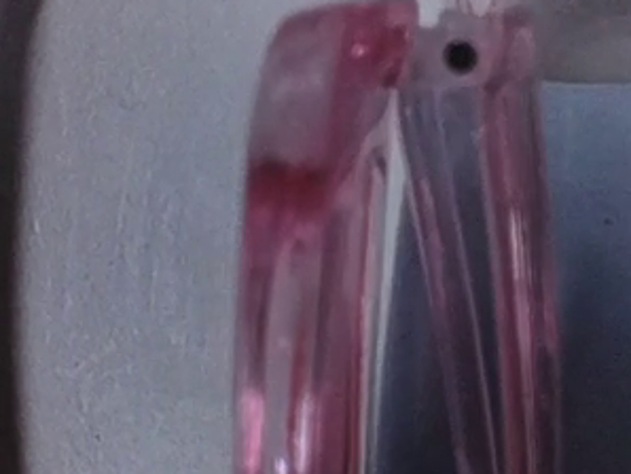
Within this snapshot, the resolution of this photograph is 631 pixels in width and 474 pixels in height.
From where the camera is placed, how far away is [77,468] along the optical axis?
100 millimetres

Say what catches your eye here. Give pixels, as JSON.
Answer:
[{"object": "folded red-pink sunglasses", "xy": [301, 384]}]

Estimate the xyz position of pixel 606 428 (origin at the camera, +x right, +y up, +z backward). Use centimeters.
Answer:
(3.9, -2.6, -9.4)

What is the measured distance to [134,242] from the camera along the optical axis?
3.80 inches

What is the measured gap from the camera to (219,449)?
4.30 inches

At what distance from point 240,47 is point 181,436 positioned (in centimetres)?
5.6

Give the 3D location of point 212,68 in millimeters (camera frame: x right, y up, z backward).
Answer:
(-14, 22, -95)

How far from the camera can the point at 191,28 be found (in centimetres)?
9.3

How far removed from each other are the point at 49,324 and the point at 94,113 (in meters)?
0.028

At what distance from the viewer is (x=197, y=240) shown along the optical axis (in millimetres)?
100

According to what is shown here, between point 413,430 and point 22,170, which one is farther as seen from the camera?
point 413,430

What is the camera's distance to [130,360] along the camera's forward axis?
0.100 meters

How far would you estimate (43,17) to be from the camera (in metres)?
0.084

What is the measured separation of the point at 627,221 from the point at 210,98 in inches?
2.24

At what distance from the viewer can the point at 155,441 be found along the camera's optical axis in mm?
104

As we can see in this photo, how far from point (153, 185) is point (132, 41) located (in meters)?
0.019

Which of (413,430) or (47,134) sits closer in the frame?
(47,134)
